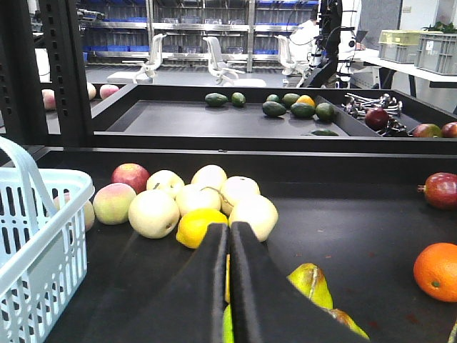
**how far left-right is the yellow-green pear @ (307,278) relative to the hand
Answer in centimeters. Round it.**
For the fingers to line up with the yellow-green pear @ (307,278), the hand should shift 9 centimeters right.

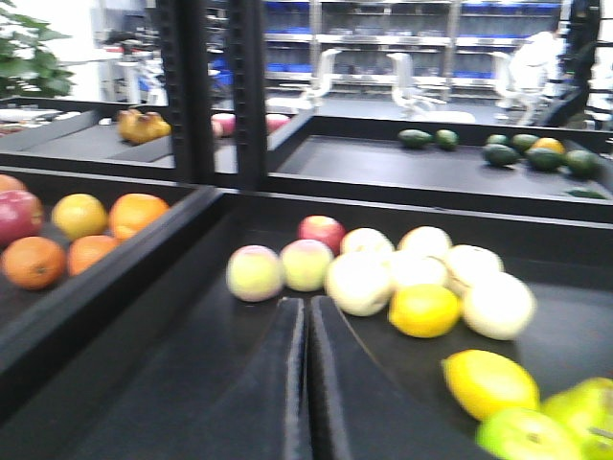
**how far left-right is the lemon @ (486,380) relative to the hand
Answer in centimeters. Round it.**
For the fingers to line up with the lemon @ (486,380), the hand should shift 17 centimeters right.

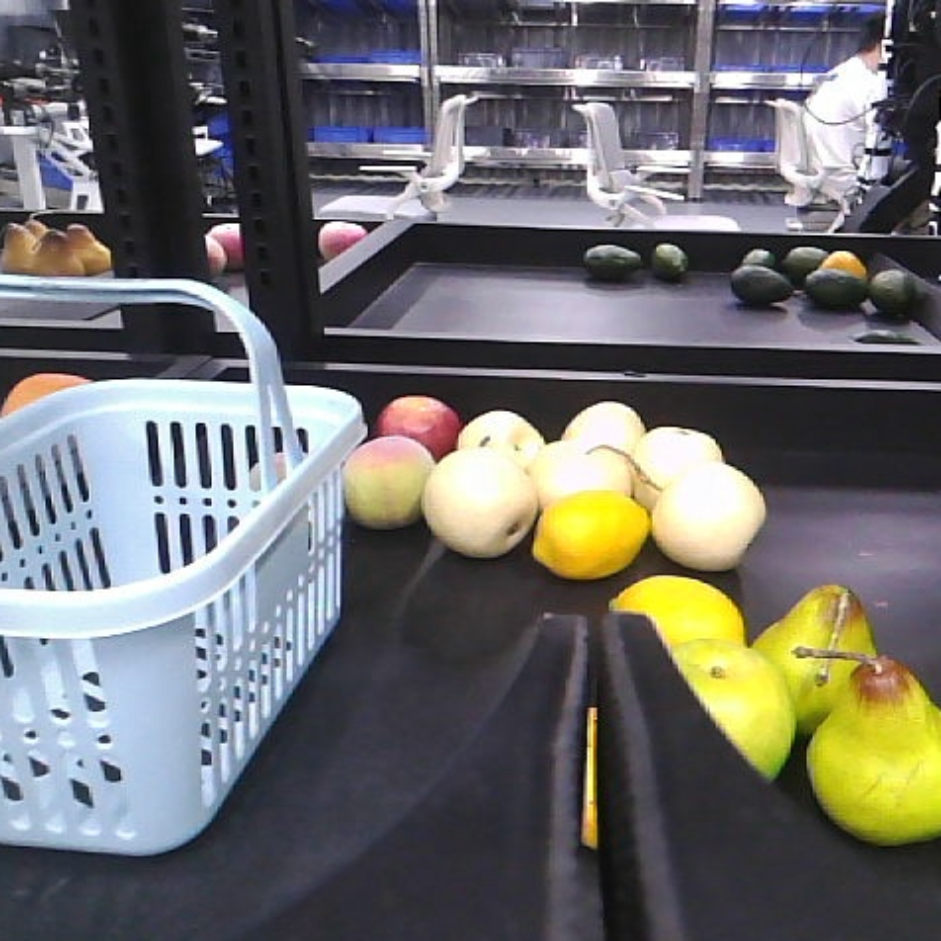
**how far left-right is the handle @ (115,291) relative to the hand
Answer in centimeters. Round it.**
For the fingers to line up with the handle @ (115,291), the hand should shift 21 centimeters left.

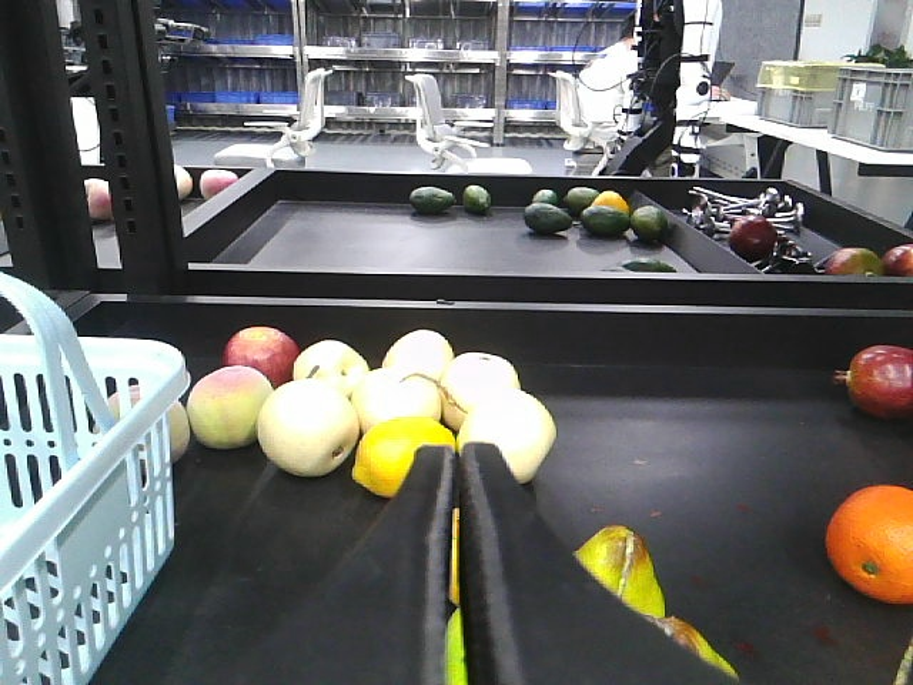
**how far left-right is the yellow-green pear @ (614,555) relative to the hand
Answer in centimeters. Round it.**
For the fingers to line up with the yellow-green pear @ (614,555), the hand should shift 10 centimeters right.

